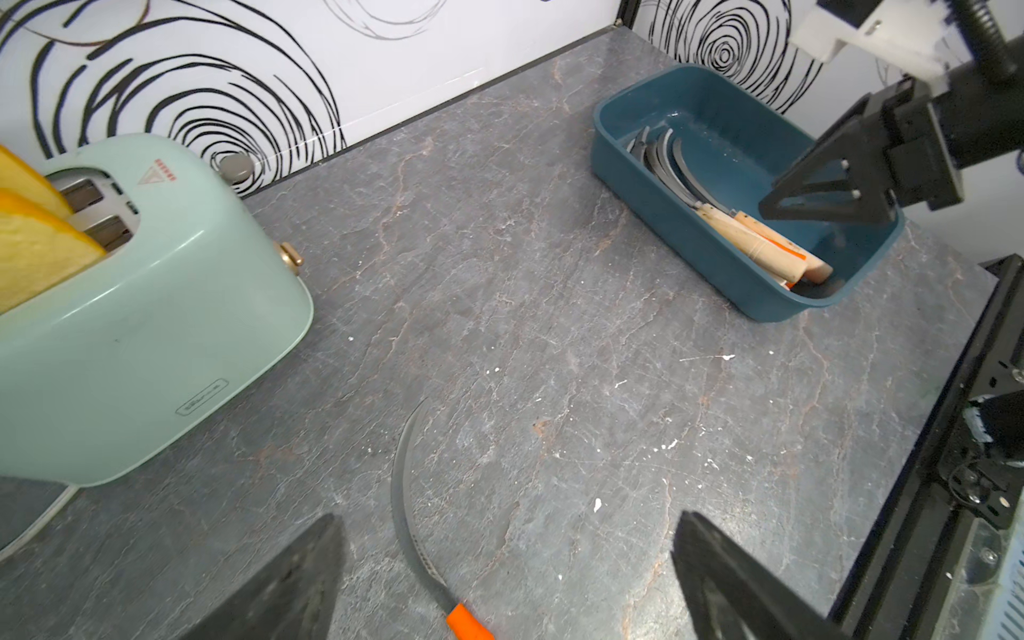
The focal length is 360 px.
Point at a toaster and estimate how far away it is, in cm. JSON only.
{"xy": [133, 348], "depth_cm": 23.4}
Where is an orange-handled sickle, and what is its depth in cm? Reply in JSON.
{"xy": [456, 612], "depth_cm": 28.0}
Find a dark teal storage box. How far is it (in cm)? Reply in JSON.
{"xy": [741, 143], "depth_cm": 53.9}
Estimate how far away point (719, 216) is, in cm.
43.4
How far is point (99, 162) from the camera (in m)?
0.244
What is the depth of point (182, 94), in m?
0.380
